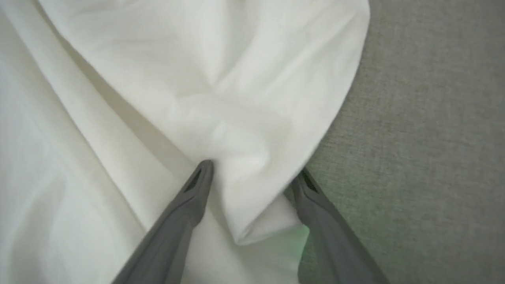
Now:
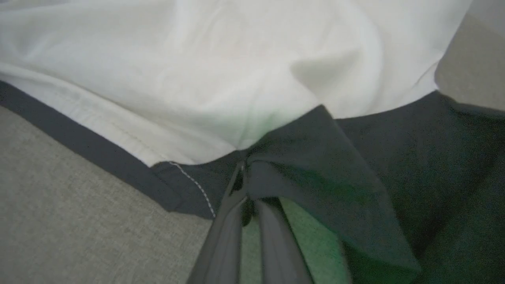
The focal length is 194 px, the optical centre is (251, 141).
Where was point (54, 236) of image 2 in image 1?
out of view
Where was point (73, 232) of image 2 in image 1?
out of view
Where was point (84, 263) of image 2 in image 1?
out of view
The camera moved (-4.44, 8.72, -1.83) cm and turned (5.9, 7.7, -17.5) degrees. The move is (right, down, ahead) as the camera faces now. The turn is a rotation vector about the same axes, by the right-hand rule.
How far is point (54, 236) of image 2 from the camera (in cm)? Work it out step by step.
Match in image 1: out of view, so can't triangulate
Depth by eye ≈ 9.2 cm
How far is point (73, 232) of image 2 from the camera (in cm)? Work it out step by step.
Match in image 1: out of view, so can't triangulate
Depth by eye ≈ 9.3 cm
